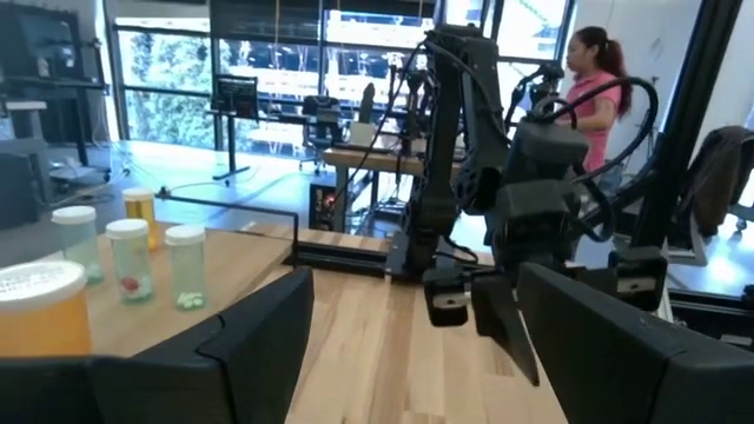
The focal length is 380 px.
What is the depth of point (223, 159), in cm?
414.7
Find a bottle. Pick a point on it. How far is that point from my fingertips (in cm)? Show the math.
Where the fingertips would meet: pixel (416, 282), depth ≈ 11.0 cm
Bottle: pixel (126, 231), depth ≈ 27.6 cm
Ahead = object depth - fingertip depth = 27.6 - 11.0 = 16.6 cm
Right of the fingertips ≈ -19.6 cm
Down from the fingertips ≈ -0.7 cm
Straight-line distance = sqrt(ahead^2 + right^2 + down^2) = sqrt(16.6^2 + (-19.6)^2 + (-0.7)^2) = 25.7 cm
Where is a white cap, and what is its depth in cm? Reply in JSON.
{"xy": [38, 283], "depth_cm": 18.7}
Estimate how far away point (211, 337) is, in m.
0.065
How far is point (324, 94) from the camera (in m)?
3.812
